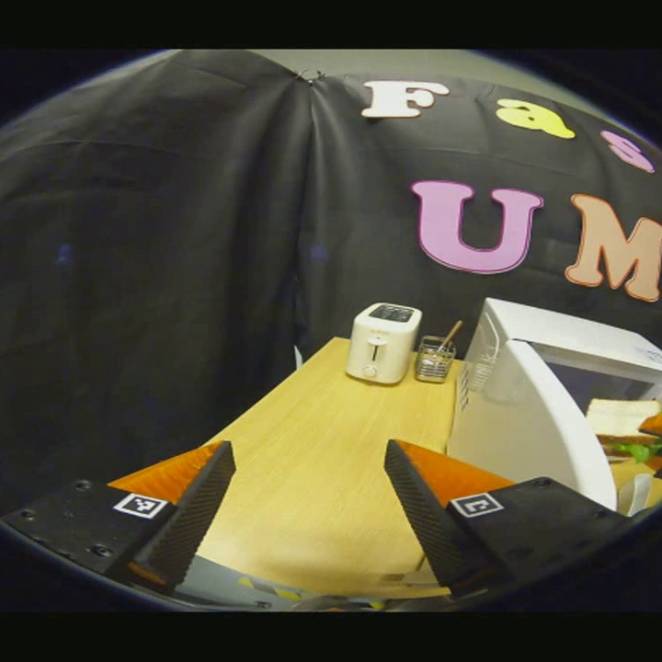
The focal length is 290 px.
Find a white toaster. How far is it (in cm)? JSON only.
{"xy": [387, 323], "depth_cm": 53.3}
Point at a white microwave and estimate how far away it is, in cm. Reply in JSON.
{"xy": [551, 359], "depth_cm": 24.9}
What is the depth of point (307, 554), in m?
0.216
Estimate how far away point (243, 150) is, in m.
0.518
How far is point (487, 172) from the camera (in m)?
0.484
